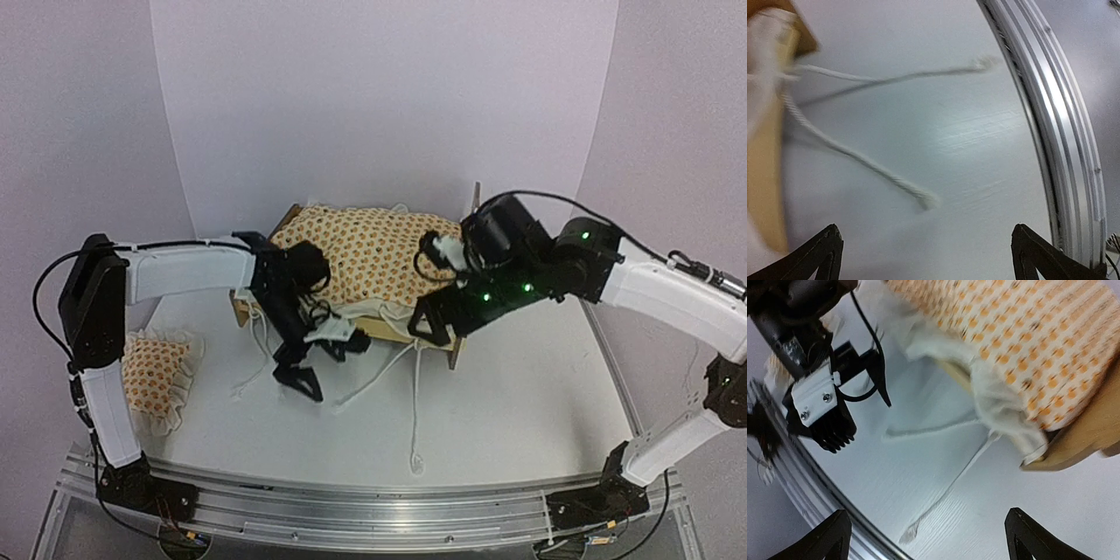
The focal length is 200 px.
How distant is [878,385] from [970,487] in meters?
0.23

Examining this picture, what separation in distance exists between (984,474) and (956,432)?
91mm

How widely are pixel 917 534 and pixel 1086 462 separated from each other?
351mm

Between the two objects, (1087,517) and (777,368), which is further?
(777,368)

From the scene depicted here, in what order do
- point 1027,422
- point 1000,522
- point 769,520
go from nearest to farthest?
point 1027,422 → point 1000,522 → point 769,520

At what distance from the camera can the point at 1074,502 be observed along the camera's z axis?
288 millimetres

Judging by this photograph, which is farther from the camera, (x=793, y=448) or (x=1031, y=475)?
(x=793, y=448)

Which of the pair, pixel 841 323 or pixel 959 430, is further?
pixel 841 323

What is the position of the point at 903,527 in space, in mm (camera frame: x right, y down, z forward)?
(-48, 198, 335)

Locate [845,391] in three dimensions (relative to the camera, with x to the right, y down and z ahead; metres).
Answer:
(-0.192, -0.066, 0.430)

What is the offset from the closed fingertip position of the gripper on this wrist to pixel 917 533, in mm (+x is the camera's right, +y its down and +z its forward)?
(-22, 154, 235)

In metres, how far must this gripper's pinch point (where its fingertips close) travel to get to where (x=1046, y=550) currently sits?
0.06

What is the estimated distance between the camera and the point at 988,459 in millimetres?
341

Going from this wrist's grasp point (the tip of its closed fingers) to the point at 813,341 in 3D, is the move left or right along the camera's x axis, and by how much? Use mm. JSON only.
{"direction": "left", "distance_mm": 118}

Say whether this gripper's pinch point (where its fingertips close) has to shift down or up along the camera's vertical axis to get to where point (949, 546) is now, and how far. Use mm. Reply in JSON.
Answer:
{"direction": "down", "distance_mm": 175}

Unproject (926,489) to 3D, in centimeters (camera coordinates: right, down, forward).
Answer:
(-0.6, 12.4, 34.6)

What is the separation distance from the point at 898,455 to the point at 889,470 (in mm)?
33

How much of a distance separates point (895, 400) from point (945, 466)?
0.17 m

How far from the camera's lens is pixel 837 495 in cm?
37.1

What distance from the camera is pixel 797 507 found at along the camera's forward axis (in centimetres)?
36.4

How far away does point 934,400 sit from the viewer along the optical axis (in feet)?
1.27

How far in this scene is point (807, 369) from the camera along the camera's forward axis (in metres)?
0.17

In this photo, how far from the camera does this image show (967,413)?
368 mm

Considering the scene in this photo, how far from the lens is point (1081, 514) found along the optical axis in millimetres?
278

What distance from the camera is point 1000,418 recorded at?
10.06 inches

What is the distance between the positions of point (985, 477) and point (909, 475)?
0.456ft

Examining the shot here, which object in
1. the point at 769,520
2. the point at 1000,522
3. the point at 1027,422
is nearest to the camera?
the point at 1027,422
